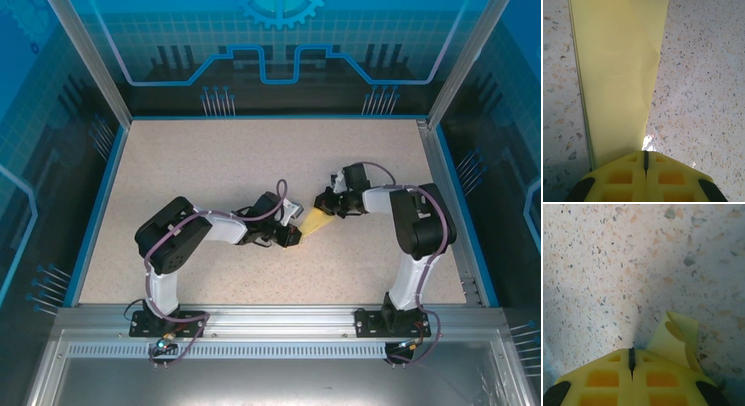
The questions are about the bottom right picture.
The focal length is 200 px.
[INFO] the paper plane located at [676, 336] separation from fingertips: 2.9 centimeters.
